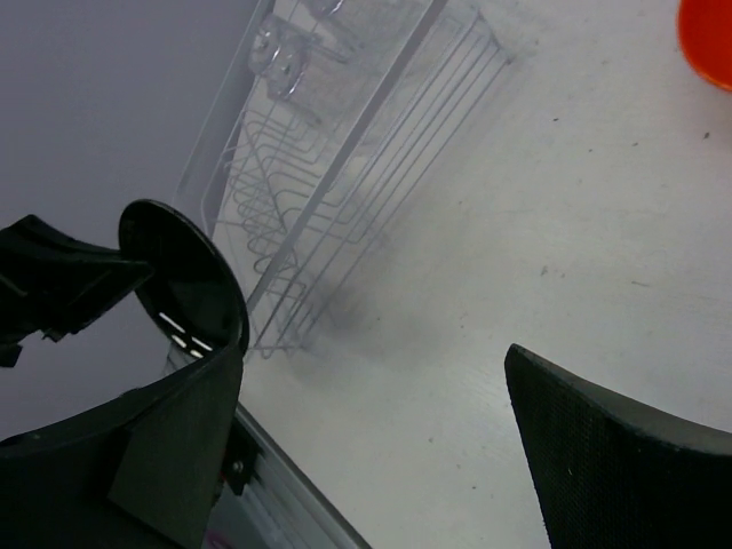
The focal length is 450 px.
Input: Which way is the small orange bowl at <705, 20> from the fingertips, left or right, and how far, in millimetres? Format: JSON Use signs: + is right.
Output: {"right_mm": 164}
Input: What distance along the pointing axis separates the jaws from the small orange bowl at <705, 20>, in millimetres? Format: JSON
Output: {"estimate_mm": 158}
